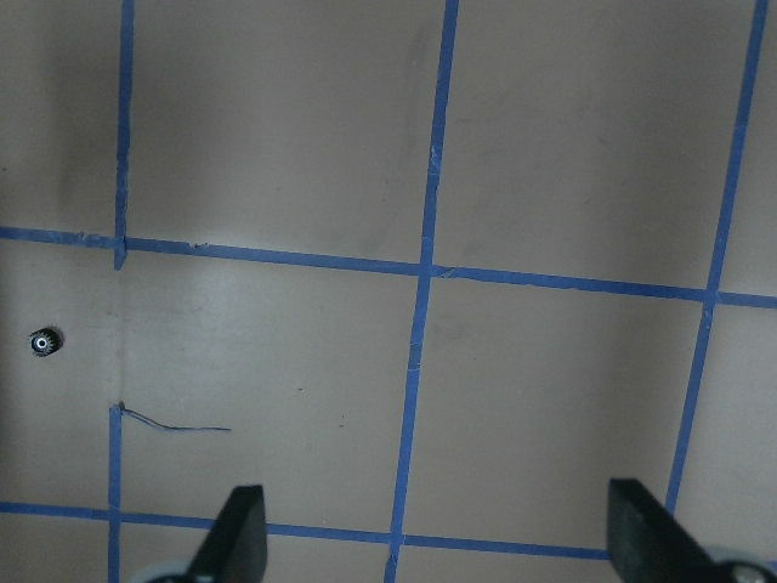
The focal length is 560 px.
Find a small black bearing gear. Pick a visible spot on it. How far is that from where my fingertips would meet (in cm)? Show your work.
Where the fingertips would meet: at (432, 496), depth ≈ 16.0 cm
Small black bearing gear: at (44, 340), depth ≈ 45.5 cm
Ahead = object depth - fingertip depth = 45.5 - 16.0 = 29.5 cm
Right of the fingertips ≈ -29.2 cm
Down from the fingertips ≈ -2.0 cm
Straight-line distance = √(ahead² + right² + down²) = √(29.5² + (-29.2)² + (-2.0)²) = 41.6 cm
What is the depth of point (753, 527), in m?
0.503
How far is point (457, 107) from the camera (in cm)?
43.6
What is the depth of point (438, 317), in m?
0.465
